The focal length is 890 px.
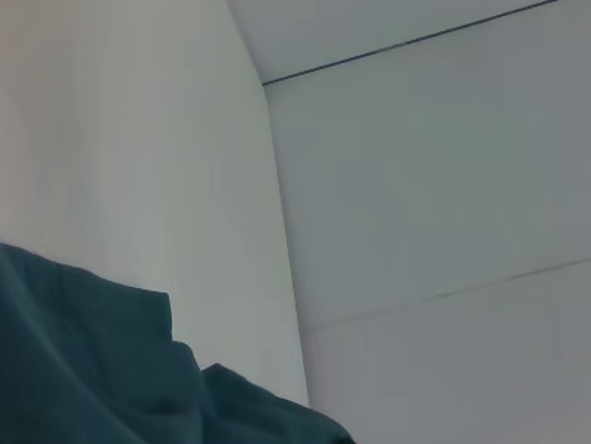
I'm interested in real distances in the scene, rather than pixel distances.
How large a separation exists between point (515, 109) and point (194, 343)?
24.53 inches

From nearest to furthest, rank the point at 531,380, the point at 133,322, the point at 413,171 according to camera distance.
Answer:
the point at 133,322
the point at 531,380
the point at 413,171

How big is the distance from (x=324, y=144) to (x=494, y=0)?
0.905 feet

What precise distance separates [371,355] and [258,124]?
309 mm

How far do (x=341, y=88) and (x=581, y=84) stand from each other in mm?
296

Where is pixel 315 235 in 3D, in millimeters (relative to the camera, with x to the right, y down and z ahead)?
(24, 17, 1072)

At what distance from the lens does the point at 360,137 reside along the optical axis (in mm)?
1121

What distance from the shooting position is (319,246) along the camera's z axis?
1.063 metres

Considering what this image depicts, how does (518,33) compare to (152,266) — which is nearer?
(152,266)

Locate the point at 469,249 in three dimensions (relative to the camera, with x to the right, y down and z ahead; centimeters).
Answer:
(19.5, 3.1, 100.1)

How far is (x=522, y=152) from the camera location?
104.1 cm

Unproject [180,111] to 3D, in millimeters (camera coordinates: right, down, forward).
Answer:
(-91, -88, 713)

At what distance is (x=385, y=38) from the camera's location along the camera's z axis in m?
1.160

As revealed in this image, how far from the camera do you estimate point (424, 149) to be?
1.085 m

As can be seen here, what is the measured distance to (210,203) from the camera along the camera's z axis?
28.91 inches

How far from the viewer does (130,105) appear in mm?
585

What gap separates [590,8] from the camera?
43.63 inches

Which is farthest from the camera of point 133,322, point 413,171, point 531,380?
point 413,171

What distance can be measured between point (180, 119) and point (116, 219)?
0.717ft

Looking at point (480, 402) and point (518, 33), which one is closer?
point (480, 402)

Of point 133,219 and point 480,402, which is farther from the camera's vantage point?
point 480,402

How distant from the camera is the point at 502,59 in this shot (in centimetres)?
111.1

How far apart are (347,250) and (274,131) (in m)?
0.210
